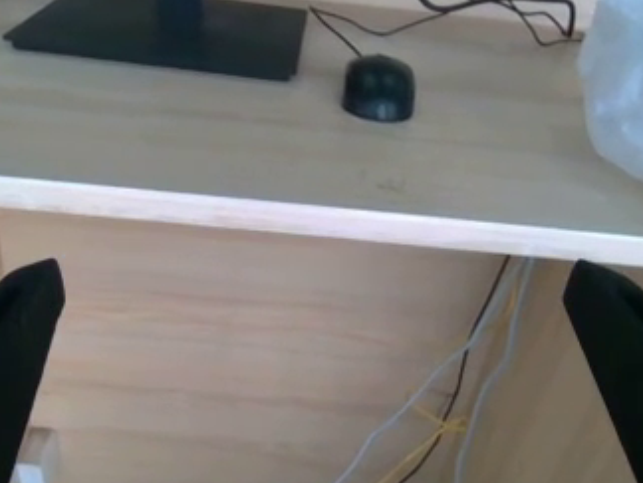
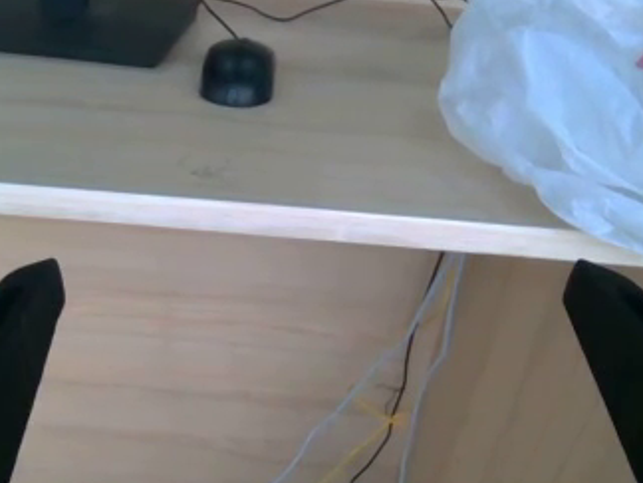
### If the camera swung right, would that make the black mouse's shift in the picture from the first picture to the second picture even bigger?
yes

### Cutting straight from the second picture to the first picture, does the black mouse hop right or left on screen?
right

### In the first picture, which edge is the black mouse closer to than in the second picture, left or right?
right

